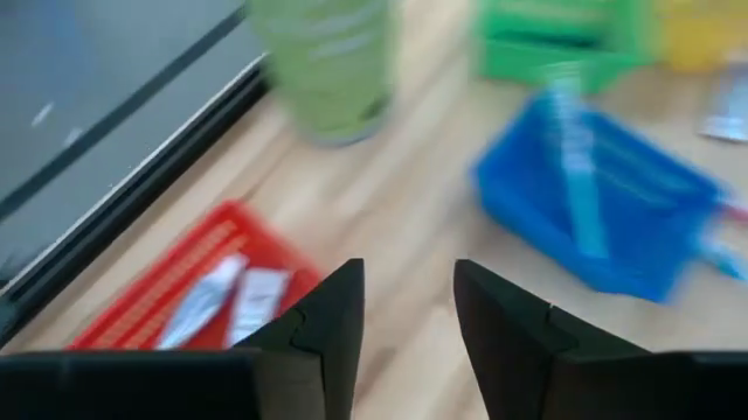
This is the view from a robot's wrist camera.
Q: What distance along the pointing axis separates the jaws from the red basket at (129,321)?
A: 4.9 in or so.
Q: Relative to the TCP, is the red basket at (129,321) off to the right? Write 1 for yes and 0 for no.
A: 0
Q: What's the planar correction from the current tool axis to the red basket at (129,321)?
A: Move the gripper 7.3 in left and 4.2 in down.
